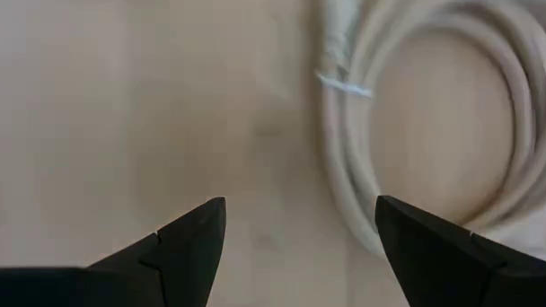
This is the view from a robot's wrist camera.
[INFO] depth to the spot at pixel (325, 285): 0.14 meters
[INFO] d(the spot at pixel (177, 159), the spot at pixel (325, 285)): 0.09 meters
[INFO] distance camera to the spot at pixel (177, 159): 0.12 meters
